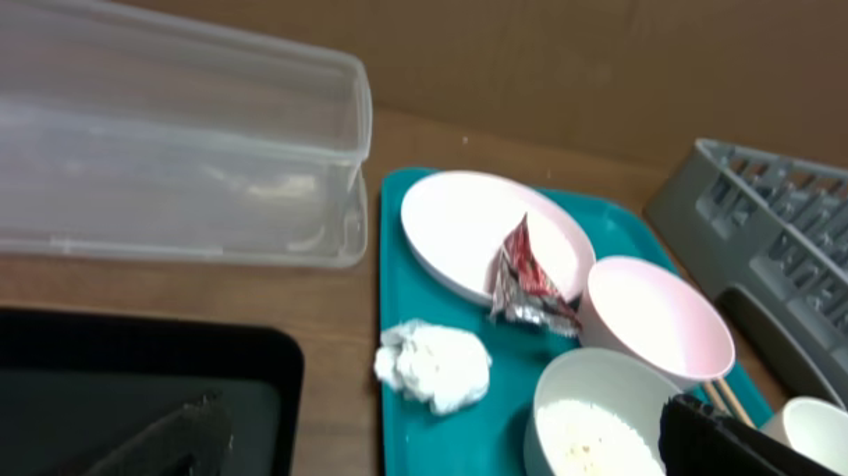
How far is the teal tray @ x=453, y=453 from the tool's pointing line, up or down, in the wrist camera image? No need to be exact.
The up/down offset of the teal tray from the tool axis, in the tool frame, is 16 centimeters down.
What is the Euclidean distance from the gripper fingertips to the red wrapper? No need to be exact.
The gap between the jaw tips and the red wrapper is about 23 centimeters.
I need the approach-axis distance from the fingertips to the white tissue. No need to be exact.
The approach depth from the fingertips to the white tissue is about 15 centimeters.
Is the white plate @ x=465, y=208 within a radius of 50 centimeters around the gripper fingertips? Reply YES or NO.
YES
If the hand keeps moving straight where it points, how far until the fingertips are level with the teal tray? No need to be exact.
Moving straight along its axis, the tool tip reaches the level of the teal tray after 12 centimeters.
